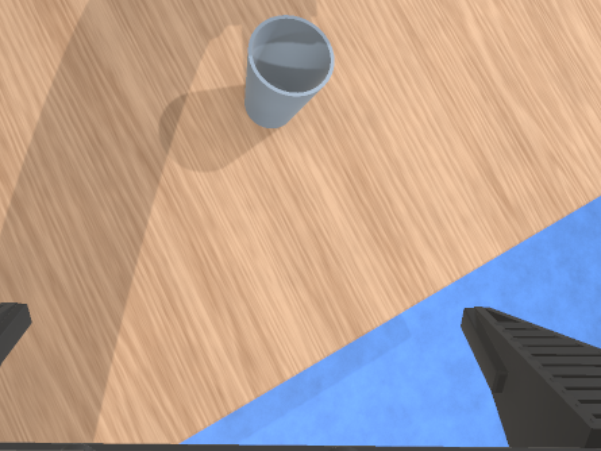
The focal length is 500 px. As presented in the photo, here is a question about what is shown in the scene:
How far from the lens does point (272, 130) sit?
468 millimetres

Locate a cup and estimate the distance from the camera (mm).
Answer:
(286, 68), 449 mm

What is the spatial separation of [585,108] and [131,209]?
49.6 centimetres

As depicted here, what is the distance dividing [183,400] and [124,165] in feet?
0.661

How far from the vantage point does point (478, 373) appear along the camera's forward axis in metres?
1.362

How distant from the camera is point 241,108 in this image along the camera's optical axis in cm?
46.4

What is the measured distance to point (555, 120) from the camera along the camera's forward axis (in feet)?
1.808

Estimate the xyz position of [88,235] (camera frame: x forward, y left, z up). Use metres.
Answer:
(0.410, 0.174, -0.008)

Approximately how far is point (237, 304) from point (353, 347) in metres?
0.913

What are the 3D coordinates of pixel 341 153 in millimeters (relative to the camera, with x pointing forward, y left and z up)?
(481, -39, 69)

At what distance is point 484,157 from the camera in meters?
0.520

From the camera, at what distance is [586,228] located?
1538mm

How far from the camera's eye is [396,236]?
0.478 m

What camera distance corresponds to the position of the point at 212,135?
1.485 feet

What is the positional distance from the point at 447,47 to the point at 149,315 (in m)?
0.403
